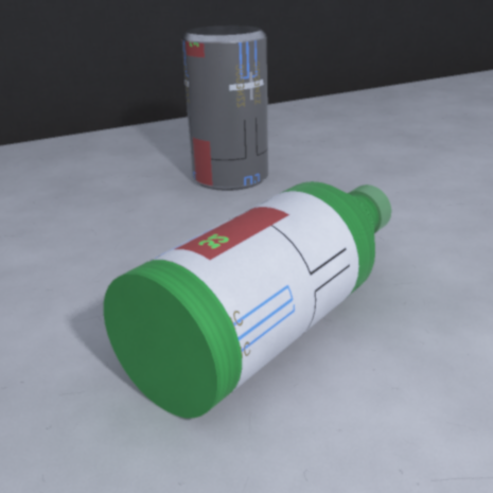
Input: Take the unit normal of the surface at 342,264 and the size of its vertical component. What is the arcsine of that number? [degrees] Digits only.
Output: 14
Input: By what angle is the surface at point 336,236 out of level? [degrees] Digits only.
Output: 53
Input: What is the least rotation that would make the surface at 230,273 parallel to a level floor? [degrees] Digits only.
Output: 32
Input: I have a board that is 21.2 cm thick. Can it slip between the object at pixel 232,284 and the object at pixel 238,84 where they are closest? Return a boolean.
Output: false
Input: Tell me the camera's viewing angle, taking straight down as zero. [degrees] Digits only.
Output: 63
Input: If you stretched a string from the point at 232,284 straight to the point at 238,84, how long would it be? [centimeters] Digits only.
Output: 25.6
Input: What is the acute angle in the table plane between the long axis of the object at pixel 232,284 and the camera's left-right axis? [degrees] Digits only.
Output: 51
